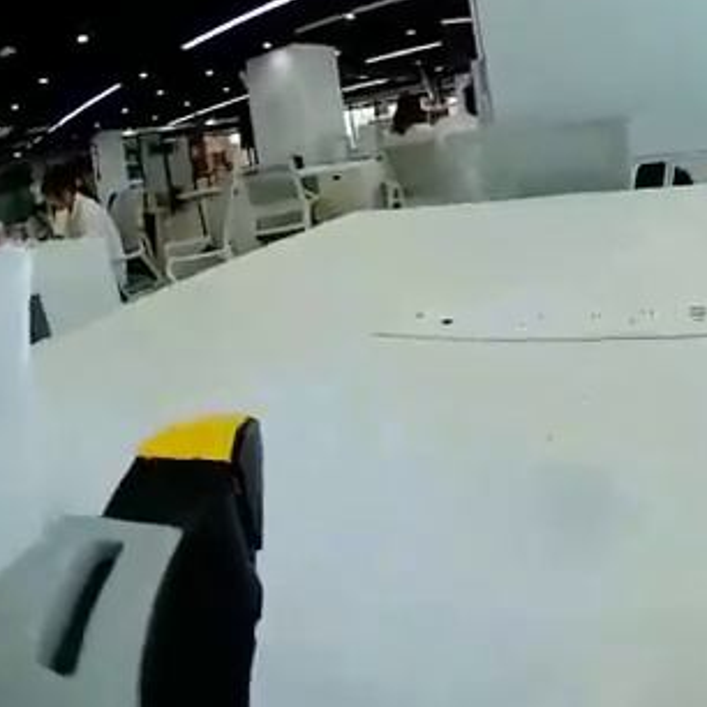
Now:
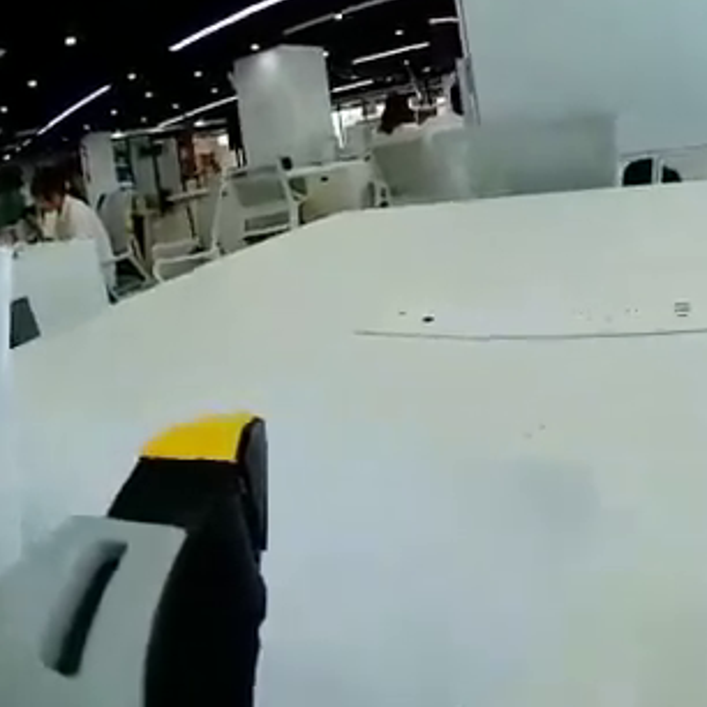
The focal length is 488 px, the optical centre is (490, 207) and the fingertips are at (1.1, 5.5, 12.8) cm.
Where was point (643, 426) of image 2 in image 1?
[657, 428]
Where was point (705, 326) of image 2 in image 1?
out of view
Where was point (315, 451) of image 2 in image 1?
[321, 452]
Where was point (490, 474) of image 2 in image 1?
[507, 476]
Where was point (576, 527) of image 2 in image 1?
[586, 531]
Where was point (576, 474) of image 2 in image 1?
[589, 478]
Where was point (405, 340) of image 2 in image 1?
[421, 343]
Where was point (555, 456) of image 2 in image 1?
[571, 458]
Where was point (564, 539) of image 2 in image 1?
[579, 540]
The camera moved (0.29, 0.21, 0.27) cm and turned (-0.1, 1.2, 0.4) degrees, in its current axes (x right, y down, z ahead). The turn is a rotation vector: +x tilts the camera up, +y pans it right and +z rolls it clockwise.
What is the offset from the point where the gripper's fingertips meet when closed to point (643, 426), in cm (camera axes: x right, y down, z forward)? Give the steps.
Same point in image 1: (657, 428)
Lens distortion: too large to triangulate
Estimated depth ~ 21.2 cm
Right of the camera ~ 7.4 cm
Down from the camera ~ 10.6 cm
Offset = (right, down, depth) - fingertips = (7.4, 10.6, 21.2) - (1.1, 5.5, 12.8) = (6.3, 5.1, 8.4) cm
Would closing now pinch that exact spot? no
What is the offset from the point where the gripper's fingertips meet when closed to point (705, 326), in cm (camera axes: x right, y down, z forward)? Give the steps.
Same point in image 1: out of view, so can't triangulate
Estimated depth ~ 30.0 cm
Right of the camera ~ 14.5 cm
Down from the camera ~ 8.1 cm
Offset = (right, down, depth) - fingertips = (14.5, 8.1, 30.0) - (1.1, 5.5, 12.8) = (13.4, 2.6, 17.2) cm
Would closing now pinch that exact spot? no
